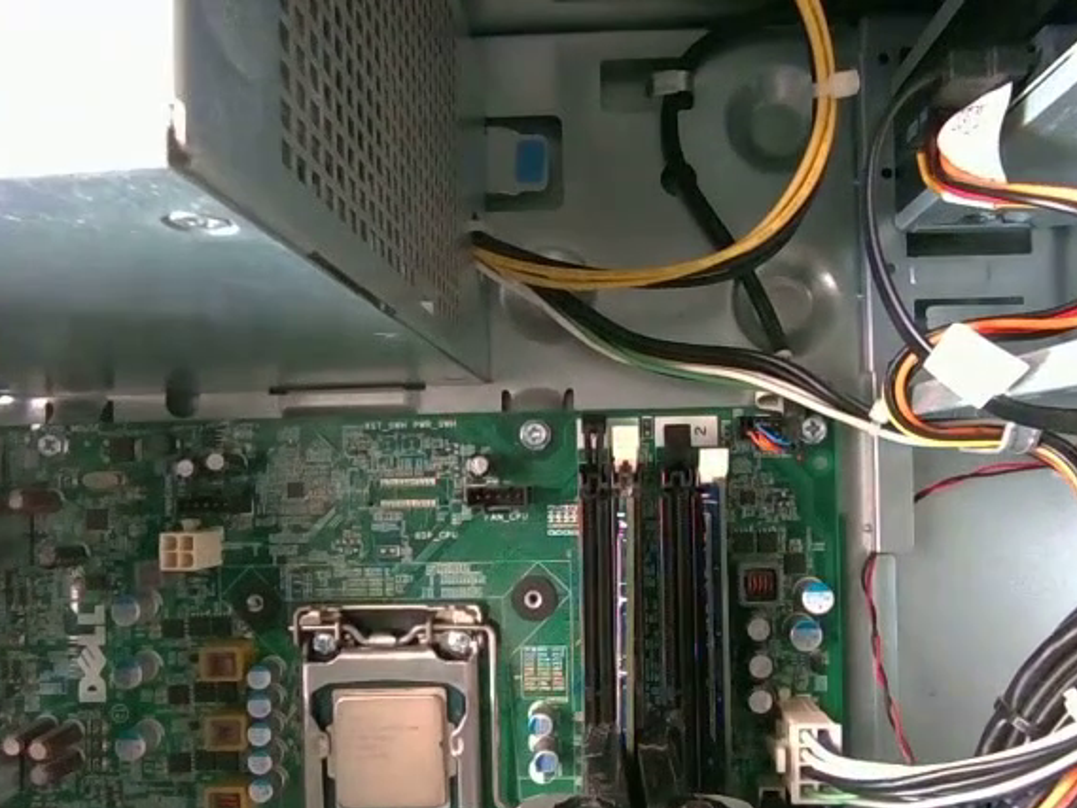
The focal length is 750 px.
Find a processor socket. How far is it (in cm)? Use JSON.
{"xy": [387, 748], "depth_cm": 19.3}
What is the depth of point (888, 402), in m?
0.174
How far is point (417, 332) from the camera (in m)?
0.133
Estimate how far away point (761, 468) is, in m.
0.196
